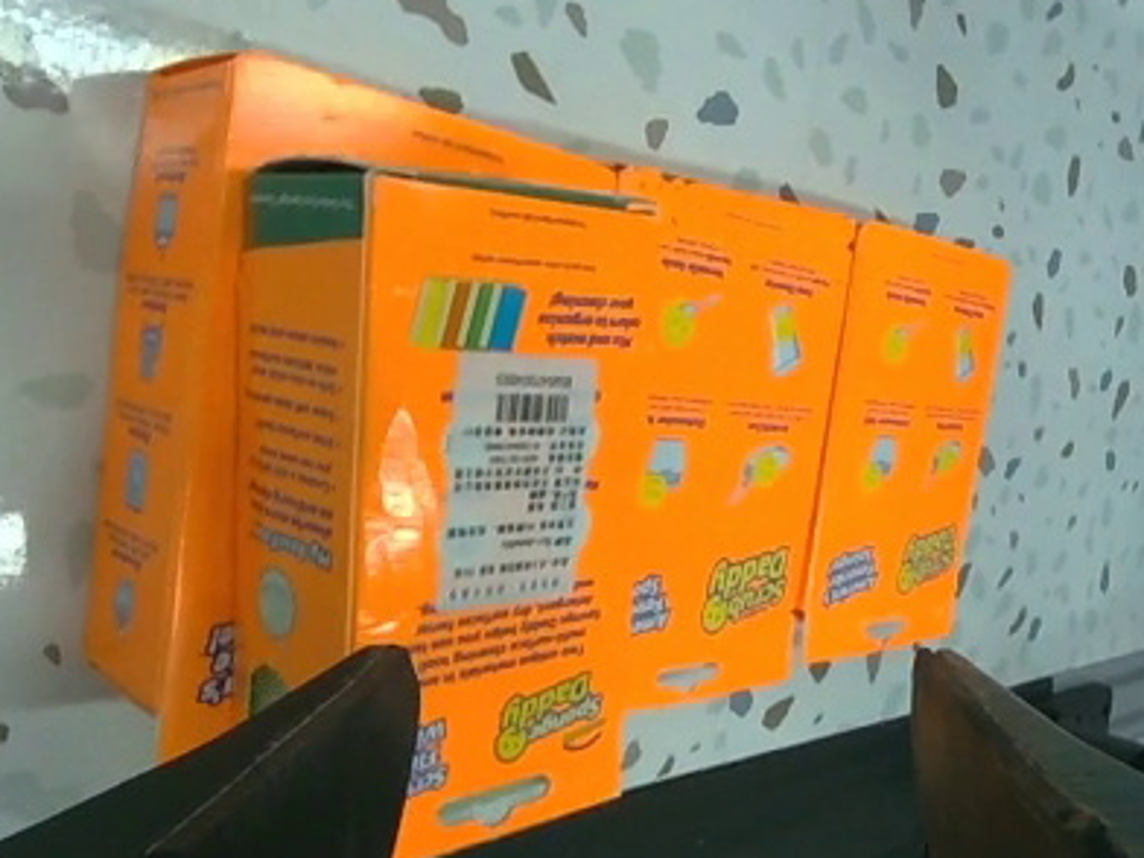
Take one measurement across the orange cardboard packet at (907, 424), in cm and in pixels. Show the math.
True size ≈ 15.1 cm
Endpoints: (872, 652), (937, 239)
Size in the image = √((937 - 872)² + (652 - 239)²) = 418 px
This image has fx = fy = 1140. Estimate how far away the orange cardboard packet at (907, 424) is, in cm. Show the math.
Depth = focal length · true size / size in the image = 1140 · 15.1 / 418 = 41.2 cm
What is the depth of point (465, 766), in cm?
22.8
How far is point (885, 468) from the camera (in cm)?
40.4
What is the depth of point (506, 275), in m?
0.21
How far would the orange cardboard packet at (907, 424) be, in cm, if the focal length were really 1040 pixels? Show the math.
Depth = focal length · true size / size in the image = 1040 · 15.1 / 418 = 37.6 cm
